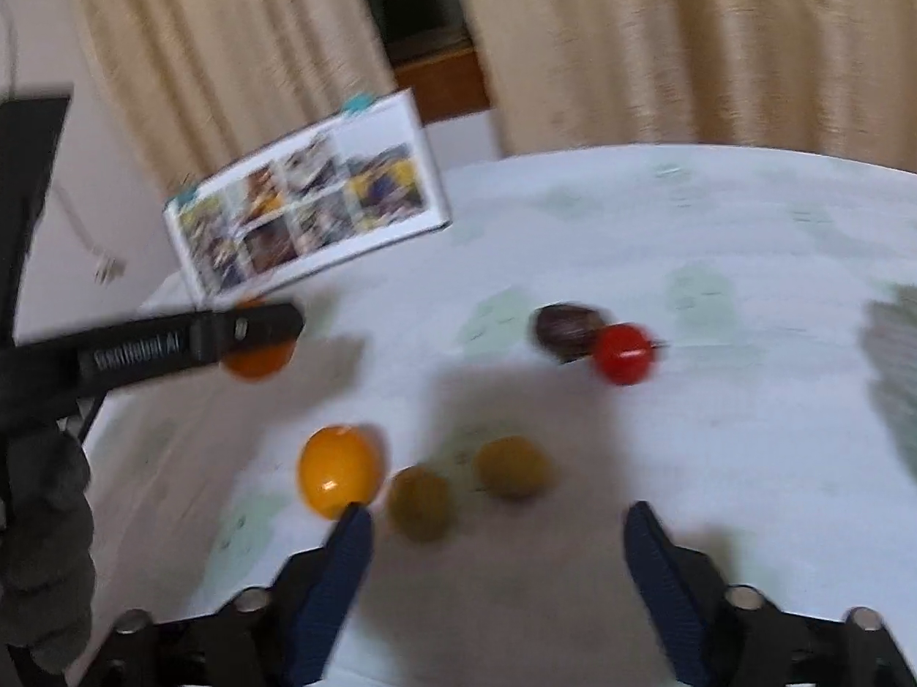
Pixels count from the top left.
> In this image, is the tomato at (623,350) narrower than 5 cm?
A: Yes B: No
A
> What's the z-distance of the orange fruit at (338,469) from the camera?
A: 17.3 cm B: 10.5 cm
A
